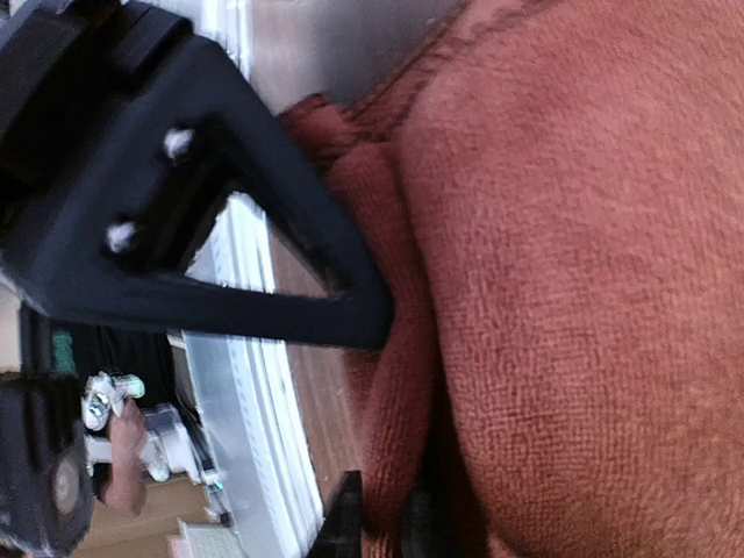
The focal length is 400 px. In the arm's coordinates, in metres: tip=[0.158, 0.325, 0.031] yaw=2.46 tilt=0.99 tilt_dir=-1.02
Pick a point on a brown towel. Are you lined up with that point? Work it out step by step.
Brown towel: at (541, 180)
Going straight down, the gripper lands at: (425, 469)
Gap right in the image ≈ 0.032 m
Gap up in the image ≈ 0.073 m
Image right, in the arm's axes = (cos(yaw), sin(yaw)) = (cos(2.46), sin(2.46)) = (-0.777, 0.630)
Image up, in the arm's axes = (-sin(yaw), cos(yaw)) = (-0.630, -0.777)
Move = gap right × image right + gap up × image up = 0.032 × (-0.777, 0.630) + 0.073 × (-0.630, -0.777) = (-0.071, -0.037) m
New position = tip + move = (0.158, 0.325) + (-0.071, -0.037) = (0.087, 0.288) m
Length of the move = √((-0.071)² + (-0.037)²) = 0.080 m
Lined up (within 0.02 m)? 0.080 ≥ 0.02, so no
